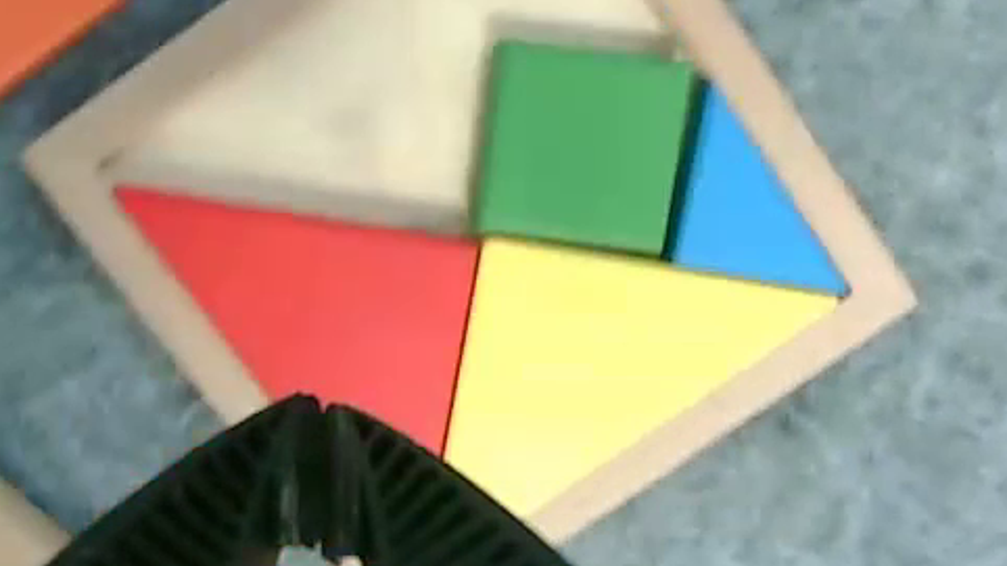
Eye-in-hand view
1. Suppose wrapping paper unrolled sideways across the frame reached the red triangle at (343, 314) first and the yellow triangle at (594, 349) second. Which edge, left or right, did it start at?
Left.
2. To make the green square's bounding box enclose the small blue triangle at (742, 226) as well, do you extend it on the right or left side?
Right.
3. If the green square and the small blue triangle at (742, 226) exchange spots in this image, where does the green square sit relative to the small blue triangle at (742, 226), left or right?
Right.
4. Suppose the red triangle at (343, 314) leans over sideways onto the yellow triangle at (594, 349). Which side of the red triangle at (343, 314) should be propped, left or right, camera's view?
Right.
